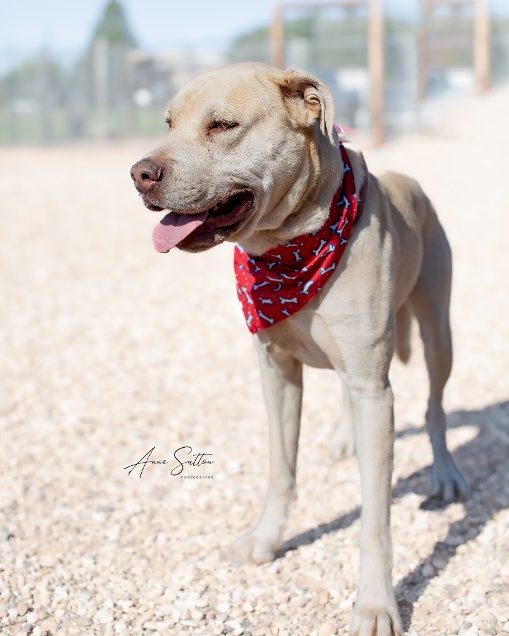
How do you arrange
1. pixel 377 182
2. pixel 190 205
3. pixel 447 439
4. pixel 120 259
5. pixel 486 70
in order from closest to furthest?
pixel 190 205 → pixel 377 182 → pixel 447 439 → pixel 120 259 → pixel 486 70

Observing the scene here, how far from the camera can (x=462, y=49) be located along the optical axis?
15461 mm

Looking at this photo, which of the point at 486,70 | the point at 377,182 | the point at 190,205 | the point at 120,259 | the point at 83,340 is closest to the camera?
the point at 190,205

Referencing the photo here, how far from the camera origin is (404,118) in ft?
48.6

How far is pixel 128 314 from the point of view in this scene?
705cm

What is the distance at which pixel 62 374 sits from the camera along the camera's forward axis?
568 cm

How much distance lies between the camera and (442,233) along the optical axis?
12.2 feet

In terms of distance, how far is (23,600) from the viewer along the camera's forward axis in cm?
298

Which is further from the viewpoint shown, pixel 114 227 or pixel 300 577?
pixel 114 227

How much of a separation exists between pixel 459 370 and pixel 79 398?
9.00ft

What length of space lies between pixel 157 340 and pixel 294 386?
10.6 feet

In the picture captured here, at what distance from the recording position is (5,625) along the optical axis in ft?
9.25

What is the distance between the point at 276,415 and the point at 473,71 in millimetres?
13805

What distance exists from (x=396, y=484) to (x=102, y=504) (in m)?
1.55

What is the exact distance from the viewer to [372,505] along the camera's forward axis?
2.83m

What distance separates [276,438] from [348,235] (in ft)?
3.32

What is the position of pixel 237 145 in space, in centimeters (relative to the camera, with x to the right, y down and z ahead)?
(-6, -60, 263)

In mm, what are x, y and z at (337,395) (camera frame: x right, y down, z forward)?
(577, 536, 5223)

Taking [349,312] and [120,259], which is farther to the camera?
[120,259]

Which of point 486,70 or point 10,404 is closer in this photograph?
point 10,404

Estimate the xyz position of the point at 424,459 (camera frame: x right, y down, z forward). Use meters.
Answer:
(0.97, 0.80, 4.29)

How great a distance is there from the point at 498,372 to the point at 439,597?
8.97 feet

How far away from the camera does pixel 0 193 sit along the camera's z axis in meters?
13.2
